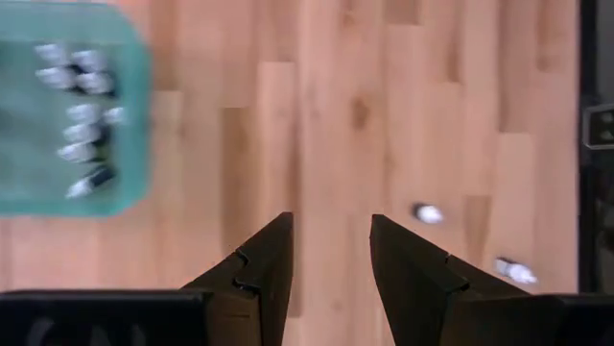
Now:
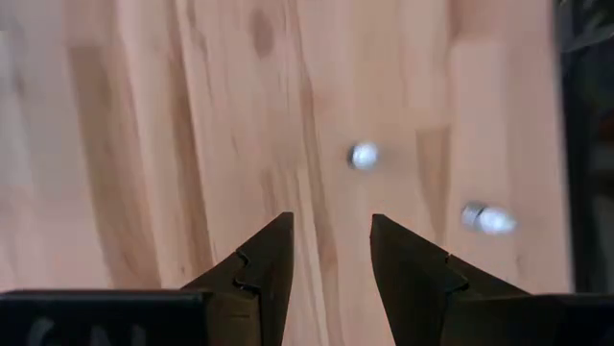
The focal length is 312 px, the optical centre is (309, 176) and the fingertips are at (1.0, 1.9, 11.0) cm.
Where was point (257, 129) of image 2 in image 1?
[348, 182]
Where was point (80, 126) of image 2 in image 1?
[220, 164]
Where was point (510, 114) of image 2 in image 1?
[540, 191]
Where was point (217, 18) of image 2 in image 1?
[329, 98]
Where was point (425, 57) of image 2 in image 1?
[478, 141]
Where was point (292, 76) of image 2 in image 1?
[378, 146]
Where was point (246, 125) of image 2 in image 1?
[340, 179]
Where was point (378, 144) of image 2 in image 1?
[435, 203]
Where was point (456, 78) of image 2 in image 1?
[500, 159]
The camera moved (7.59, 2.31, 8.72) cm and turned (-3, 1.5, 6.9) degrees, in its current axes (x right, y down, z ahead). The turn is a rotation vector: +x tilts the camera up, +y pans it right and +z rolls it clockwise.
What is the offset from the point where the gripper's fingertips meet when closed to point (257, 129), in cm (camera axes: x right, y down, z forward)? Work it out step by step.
In image 1: (348, 182)
Lens distortion: small
Corrected for the turn = (348, 182) rotated by (3, -1.5, -6.9) degrees = (339, 161)
Disparity in x = 339 - 257 = 82 px
Pixels from centre = 339 - 309 = 30 px
Depth = (focal length · move right - pixels from centre · move ahead) / disparity = (312 · 7.59 - 30 · 8.72) / 82 = (2368.08 - 261.6) / 82 = 2106.48 / 82 = 25.7 cm
Right of the camera = (x - centre x) · depth / focal length = (257 - 309) · 25.7 / 312 = -4.3 cm
Down from the camera = (y - centre y) · depth / focal length = (129 - 176) · 25.7 / 312 = -3.9 cm
Offset = (right, down, depth) - fingertips = (-4.3, -3.9, 25.7) - (1.0, 1.9, 11.0) = (-5.3, -5.8, 14.7) cm
Between the fingers? no
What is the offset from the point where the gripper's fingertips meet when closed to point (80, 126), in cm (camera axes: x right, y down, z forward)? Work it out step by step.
In image 1: (220, 164)
Lens distortion: small
Corrected for the turn = (220, 164) rotated by (3, -1.5, -6.9) degrees = (209, 159)
Disparity in x = 209 - 80 = 129 px
Pixels from centre = 209 - 309 = -100 px
Depth = (focal length · move right - pixels from centre · move ahead) / disparity = (312 · 7.59 - (-100) · 8.72) / 129 = (2368.08 - (-872)) / 129 = 3240.08 / 129 = 25.1 cm
Right of the camera ≈ -18.7 cm
Down from the camera ≈ -4.1 cm
Offset = (right, down, depth) - fingertips = (-18.7, -4.1, 25.1) - (1.0, 1.9, 11.0) = (-19.7, -6.0, 14.1) cm
Between the fingers? no
